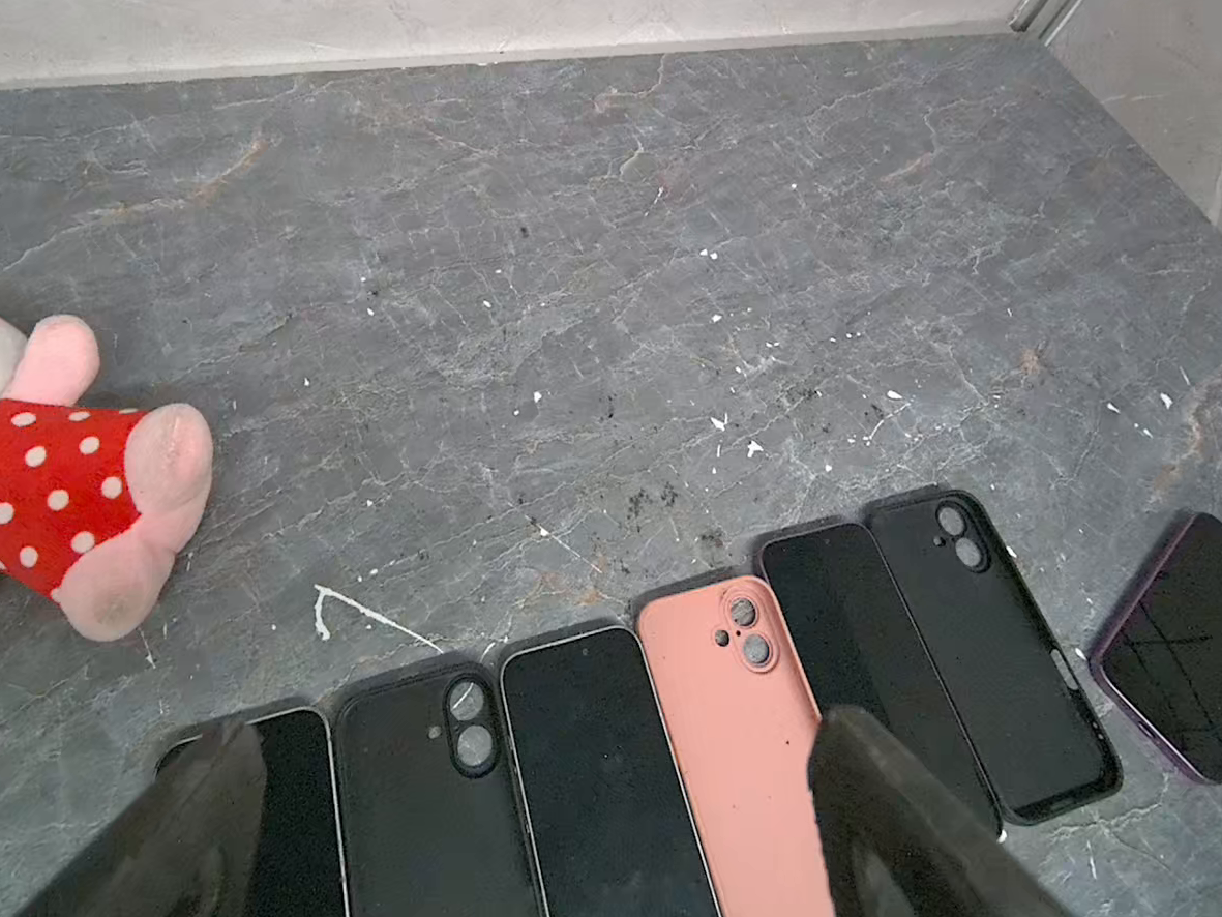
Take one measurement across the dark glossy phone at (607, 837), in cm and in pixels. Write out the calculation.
Real span: about 6.9 cm
Edge pixels: (535, 855), (689, 817)
Span in the image = sqrt((689 - 535)^2 + (855 - 817)^2) = 159 px
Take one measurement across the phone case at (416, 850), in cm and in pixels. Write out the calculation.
Real span: about 7.4 cm
Edge pixels: (347, 858), (525, 838)
Span in the image = sqrt((525 - 347)^2 + (858 - 838)^2) = 179 px
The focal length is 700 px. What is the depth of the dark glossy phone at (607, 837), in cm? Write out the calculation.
Depth = focal length * real span / span in the image = 700 * 6.9 / 159 = 30.4 cm
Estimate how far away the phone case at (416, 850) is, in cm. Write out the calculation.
Depth = focal length * real span / span in the image = 700 * 7.4 / 179 = 28.9 cm
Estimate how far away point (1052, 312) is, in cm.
50.5
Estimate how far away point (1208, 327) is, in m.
0.52
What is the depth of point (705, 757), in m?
0.32
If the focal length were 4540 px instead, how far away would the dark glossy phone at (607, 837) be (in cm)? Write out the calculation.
Depth = focal length * real span / span in the image = 4540 * 6.9 / 159 = 197.0 cm
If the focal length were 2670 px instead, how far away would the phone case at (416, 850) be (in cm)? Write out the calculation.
Depth = focal length * real span / span in the image = 2670 * 7.4 / 179 = 110.4 cm
